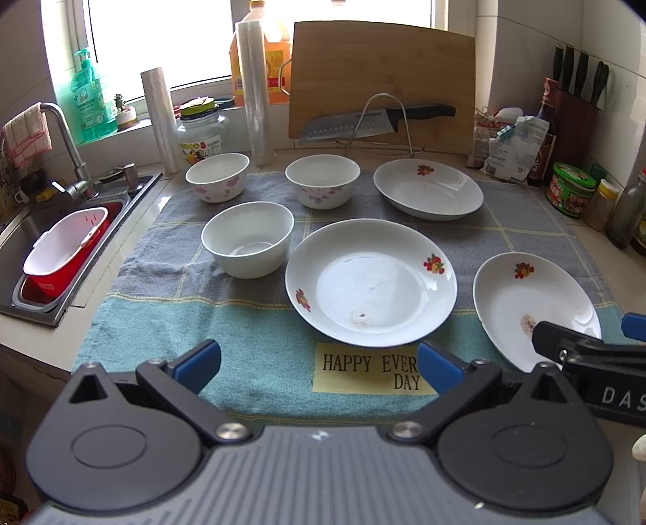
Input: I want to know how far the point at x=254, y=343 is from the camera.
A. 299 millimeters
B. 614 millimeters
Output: A
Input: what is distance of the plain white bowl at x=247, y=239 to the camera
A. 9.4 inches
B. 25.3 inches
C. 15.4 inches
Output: C
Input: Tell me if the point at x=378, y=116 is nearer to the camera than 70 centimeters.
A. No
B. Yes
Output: B
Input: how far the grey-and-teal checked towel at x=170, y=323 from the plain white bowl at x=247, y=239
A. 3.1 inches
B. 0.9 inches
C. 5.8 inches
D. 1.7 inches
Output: C
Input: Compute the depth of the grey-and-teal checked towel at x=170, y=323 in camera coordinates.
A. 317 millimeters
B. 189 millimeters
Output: A
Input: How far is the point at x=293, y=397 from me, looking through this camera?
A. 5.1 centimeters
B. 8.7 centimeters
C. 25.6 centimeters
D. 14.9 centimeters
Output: C
